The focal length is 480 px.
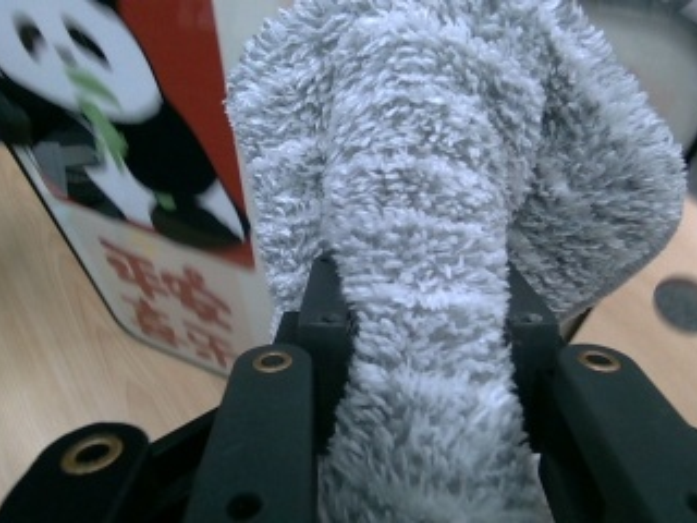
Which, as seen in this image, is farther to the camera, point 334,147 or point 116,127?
point 116,127

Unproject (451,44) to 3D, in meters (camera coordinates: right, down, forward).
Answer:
(0.017, -0.036, 0.078)

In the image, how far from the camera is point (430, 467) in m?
0.072

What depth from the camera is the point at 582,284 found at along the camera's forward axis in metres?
0.107

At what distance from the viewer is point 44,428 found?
1.239 ft

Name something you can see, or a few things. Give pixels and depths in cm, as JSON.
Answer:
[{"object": "panda board", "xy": [114, 140], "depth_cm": 22.2}, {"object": "cloth", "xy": [443, 164], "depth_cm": 7.9}]

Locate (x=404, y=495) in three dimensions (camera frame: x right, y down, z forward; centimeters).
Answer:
(0.9, 3.6, 7.3)

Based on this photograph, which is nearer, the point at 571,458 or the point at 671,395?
the point at 571,458

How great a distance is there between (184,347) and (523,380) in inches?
13.06

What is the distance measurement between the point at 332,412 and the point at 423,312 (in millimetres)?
23

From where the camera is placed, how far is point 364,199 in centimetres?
8.0

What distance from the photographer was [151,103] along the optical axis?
197 mm

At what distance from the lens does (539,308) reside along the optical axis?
7.9cm

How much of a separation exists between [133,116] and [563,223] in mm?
184

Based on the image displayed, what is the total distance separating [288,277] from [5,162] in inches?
20.89

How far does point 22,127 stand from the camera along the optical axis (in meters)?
0.232

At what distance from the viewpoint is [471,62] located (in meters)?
0.079

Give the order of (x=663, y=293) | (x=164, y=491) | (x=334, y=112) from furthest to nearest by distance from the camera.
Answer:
(x=663, y=293)
(x=334, y=112)
(x=164, y=491)
